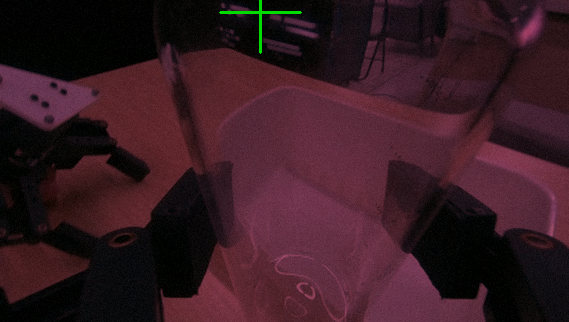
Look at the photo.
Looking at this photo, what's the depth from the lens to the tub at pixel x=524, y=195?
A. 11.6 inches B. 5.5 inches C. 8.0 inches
C
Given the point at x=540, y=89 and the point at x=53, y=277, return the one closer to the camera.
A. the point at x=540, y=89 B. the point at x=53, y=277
B
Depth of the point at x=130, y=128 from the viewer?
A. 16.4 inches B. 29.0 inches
A
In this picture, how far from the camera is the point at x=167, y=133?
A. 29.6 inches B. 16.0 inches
B
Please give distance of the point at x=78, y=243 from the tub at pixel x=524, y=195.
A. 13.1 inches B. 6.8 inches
A
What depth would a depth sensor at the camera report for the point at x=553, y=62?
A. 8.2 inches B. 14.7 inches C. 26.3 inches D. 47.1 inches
D
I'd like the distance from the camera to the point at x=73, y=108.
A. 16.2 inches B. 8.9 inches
B
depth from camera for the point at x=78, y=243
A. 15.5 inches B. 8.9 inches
B
